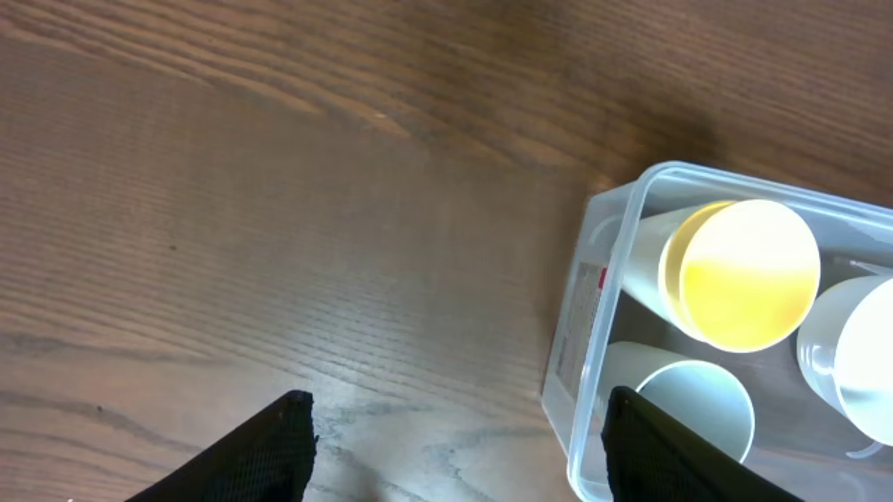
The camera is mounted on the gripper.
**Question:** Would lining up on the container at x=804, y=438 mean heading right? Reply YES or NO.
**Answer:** YES.

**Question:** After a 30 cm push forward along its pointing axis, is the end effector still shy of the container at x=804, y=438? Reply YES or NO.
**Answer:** NO.

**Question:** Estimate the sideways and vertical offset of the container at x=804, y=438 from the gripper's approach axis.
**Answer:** Right 27.8 cm; down 21.4 cm.

